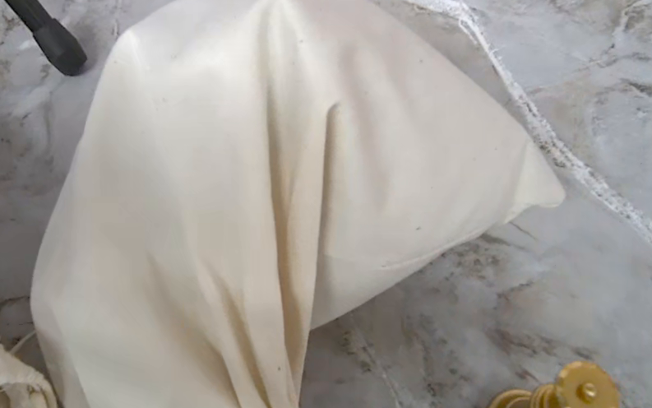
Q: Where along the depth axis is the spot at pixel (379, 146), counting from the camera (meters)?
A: 0.184
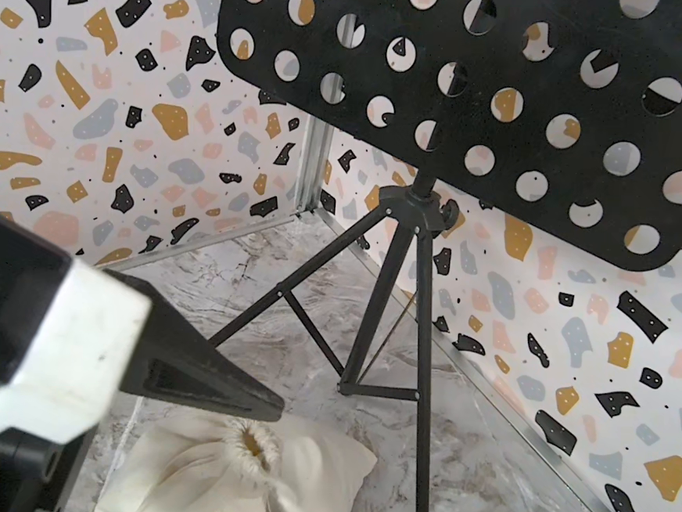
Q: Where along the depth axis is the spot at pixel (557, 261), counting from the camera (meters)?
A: 0.630
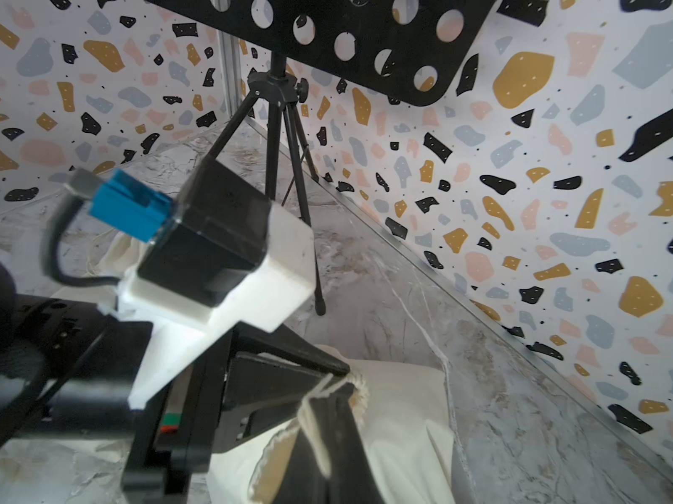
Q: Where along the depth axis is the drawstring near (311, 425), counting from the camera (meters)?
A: 0.078
